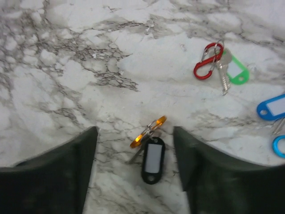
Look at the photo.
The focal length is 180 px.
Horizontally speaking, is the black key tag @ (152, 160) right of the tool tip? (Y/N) Y
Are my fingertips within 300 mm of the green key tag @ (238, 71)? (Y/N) Y
